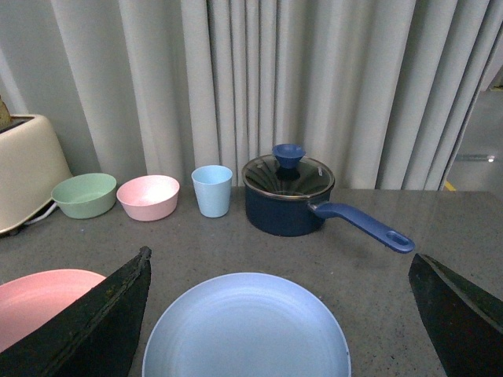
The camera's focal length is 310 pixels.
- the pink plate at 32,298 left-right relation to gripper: left
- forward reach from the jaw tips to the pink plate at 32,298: 20.8 centimeters
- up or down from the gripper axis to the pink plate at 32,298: down
